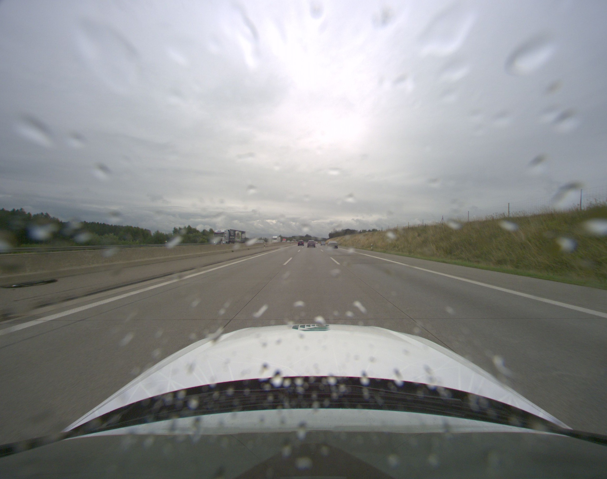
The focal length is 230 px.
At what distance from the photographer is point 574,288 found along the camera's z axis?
22.3 feet

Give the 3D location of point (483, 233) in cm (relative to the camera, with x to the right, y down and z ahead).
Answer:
(1508, -39, 1952)

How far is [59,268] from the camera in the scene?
795cm

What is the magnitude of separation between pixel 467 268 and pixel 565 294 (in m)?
5.82

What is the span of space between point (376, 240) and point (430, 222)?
54.7 feet

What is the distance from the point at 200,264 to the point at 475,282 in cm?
1406

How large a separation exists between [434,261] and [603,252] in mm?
7208

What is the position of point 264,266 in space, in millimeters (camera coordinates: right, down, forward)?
(-2493, 1663, 13220)

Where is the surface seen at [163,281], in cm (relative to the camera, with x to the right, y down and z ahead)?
(-553, 164, 870)

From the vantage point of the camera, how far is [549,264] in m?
11.7

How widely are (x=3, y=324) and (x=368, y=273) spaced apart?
10.3 meters

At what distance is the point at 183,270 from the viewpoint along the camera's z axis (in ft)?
39.2

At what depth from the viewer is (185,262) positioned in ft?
46.9

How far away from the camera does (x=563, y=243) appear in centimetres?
1238

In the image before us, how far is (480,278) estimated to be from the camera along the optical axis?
28.5ft

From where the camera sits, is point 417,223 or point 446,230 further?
point 417,223

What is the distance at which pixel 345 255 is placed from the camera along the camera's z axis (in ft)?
71.8

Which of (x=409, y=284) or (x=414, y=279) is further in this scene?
(x=414, y=279)

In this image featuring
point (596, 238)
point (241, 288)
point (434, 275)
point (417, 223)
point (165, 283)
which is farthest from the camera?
point (417, 223)

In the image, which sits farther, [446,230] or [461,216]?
[446,230]

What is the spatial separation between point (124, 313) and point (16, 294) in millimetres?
3937

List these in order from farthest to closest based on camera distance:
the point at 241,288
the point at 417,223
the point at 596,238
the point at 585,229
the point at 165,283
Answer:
the point at 417,223 → the point at 585,229 → the point at 596,238 → the point at 165,283 → the point at 241,288

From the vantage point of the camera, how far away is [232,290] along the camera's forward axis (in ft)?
22.9
